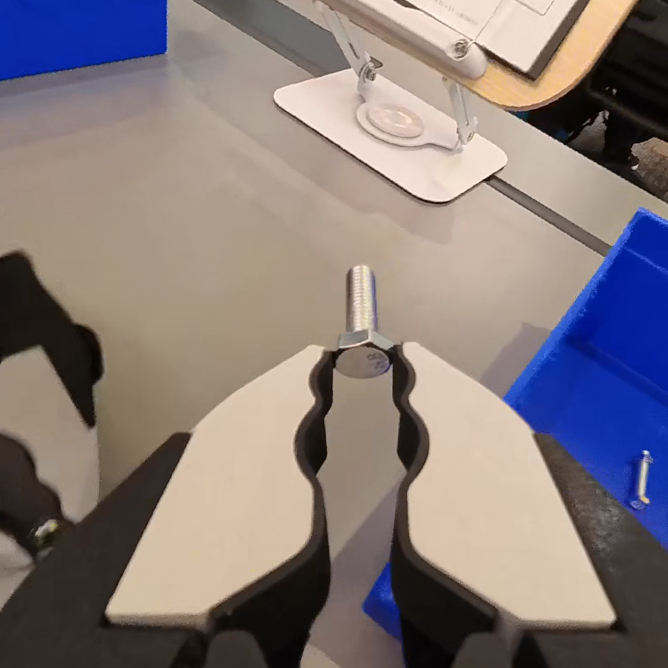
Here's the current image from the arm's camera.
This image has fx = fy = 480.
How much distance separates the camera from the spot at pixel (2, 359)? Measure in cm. 17.8
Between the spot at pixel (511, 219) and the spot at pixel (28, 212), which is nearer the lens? spot at pixel (28, 212)
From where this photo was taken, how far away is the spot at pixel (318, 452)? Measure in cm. 10.5
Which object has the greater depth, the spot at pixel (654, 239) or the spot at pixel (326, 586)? spot at pixel (654, 239)
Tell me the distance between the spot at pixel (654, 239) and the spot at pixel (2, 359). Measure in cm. 36.4
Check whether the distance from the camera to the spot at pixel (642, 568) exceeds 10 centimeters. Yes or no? no
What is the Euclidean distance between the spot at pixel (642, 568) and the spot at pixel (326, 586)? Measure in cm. 4.8
